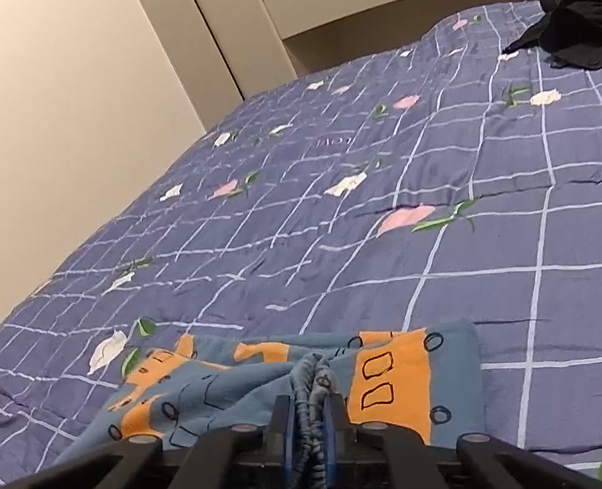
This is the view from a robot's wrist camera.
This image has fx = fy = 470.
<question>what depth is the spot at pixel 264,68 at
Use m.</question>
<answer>The depth is 1.880 meters.</answer>
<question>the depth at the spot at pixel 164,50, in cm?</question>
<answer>198.0 centimeters or so.</answer>
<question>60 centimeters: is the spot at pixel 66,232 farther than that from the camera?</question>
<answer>Yes</answer>
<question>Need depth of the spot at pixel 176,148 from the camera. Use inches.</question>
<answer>Close to 78.9 inches.</answer>
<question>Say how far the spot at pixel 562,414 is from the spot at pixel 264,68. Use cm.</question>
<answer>Close to 191.9 centimeters.</answer>
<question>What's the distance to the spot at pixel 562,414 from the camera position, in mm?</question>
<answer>Looks like 164 millimeters.</answer>
